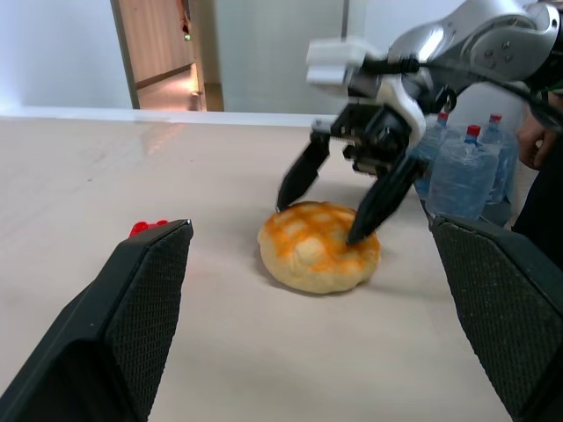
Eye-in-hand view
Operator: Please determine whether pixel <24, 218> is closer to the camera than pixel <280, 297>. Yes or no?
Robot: No.
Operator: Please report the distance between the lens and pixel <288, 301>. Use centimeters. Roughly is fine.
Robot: Approximately 24 cm.
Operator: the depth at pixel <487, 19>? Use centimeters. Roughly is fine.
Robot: Approximately 24 cm.
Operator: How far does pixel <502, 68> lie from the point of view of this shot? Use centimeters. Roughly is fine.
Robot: Approximately 26 cm.
